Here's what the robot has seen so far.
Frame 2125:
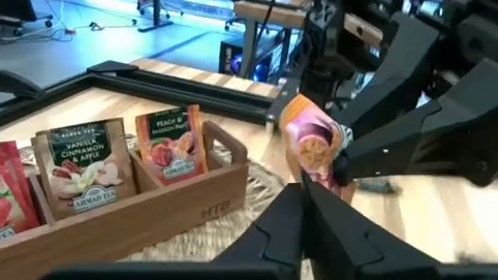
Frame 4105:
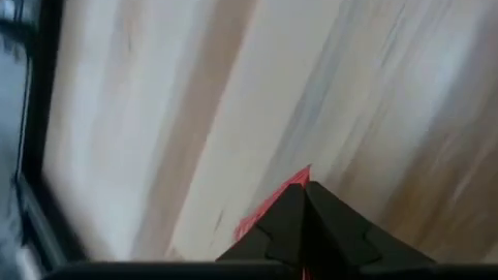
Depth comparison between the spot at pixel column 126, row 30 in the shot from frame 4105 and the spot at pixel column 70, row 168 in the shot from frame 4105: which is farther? spot at pixel column 70, row 168 in the shot from frame 4105
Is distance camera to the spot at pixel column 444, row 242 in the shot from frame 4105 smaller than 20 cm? Yes.
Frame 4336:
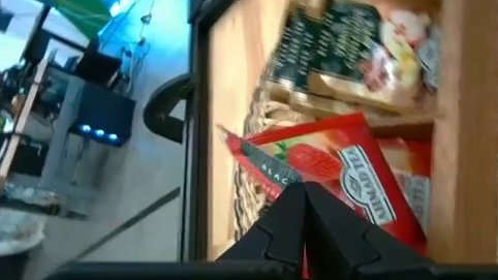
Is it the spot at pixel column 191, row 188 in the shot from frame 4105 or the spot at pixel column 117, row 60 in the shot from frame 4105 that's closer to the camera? spot at pixel column 191, row 188 in the shot from frame 4105
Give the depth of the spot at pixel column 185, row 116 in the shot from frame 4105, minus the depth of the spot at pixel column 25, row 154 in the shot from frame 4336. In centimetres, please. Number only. -274.9
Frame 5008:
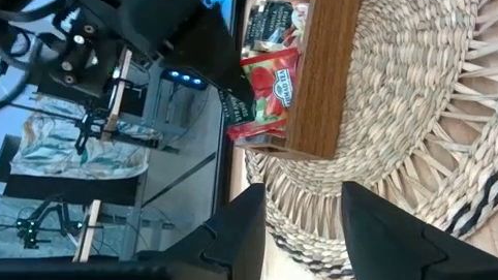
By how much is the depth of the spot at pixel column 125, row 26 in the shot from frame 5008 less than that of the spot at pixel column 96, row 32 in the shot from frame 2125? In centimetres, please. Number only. 361.0
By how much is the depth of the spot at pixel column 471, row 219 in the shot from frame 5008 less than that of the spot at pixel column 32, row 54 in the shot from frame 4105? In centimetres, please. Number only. 15.5
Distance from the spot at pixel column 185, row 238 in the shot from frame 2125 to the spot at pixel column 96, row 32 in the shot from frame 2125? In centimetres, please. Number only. 405.1
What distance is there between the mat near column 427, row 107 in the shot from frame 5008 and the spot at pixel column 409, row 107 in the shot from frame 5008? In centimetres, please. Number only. 1.5
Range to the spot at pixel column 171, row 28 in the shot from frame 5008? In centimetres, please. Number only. 18.7
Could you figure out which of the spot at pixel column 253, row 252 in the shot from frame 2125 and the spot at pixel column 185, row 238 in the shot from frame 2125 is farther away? spot at pixel column 185, row 238 in the shot from frame 2125
